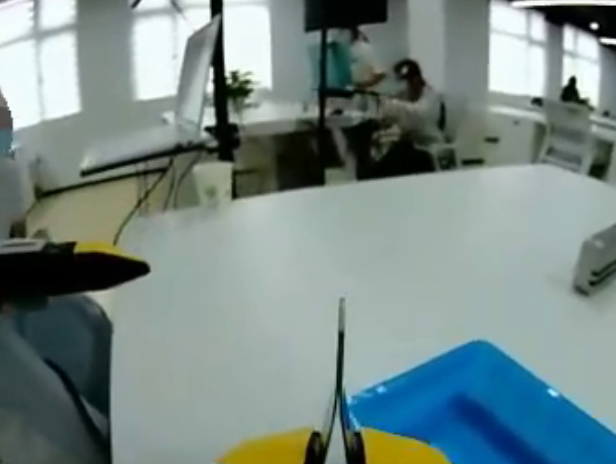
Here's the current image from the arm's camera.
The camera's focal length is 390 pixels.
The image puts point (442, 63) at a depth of 365.2 cm.
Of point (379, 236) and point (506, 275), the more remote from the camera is point (379, 236).
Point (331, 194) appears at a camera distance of 74.5 cm.
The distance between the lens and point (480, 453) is 20.7 cm.
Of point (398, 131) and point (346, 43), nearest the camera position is point (346, 43).
